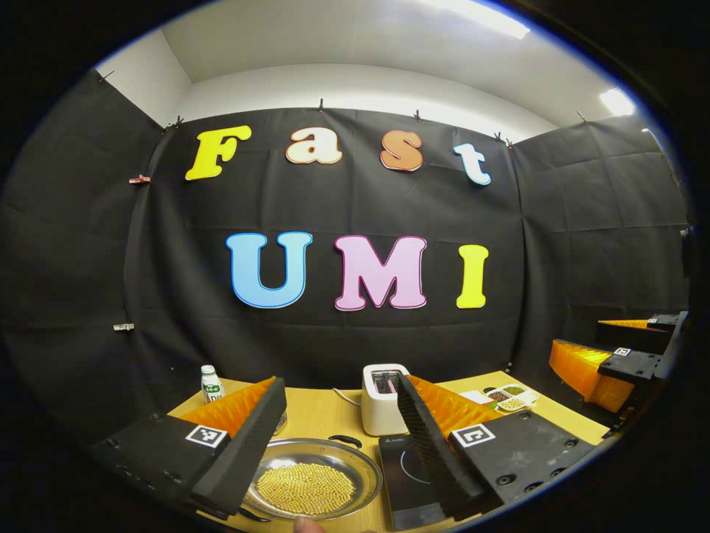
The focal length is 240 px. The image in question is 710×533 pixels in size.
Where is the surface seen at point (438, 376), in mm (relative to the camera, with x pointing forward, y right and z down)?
(907, 375, 546)

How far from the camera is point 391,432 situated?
43.9cm

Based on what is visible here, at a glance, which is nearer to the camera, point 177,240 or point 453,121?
point 177,240

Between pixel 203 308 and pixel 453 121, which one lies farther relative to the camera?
pixel 453 121

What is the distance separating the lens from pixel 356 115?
887 millimetres

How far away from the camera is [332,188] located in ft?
2.901

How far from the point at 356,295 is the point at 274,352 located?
16.34 inches

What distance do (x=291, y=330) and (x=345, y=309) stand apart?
0.227 m

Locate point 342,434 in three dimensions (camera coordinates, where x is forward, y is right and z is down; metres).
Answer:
(0.483, -0.029, 0.501)

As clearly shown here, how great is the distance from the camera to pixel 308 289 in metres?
0.876

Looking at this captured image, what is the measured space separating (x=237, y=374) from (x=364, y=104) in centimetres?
149.5

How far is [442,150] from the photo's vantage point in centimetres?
92.7

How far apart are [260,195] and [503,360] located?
55.39 inches

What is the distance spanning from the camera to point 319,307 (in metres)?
0.879

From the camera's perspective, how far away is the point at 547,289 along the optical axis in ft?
2.718

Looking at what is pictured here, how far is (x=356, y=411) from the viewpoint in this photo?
0.609 m

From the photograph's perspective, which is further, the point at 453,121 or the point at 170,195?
the point at 453,121

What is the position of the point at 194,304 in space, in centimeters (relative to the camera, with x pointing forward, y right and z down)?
(78.0, -62.9, 16.8)

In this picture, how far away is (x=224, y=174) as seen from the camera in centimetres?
83.9

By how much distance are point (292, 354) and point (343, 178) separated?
0.809 meters

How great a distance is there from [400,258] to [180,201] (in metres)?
0.989
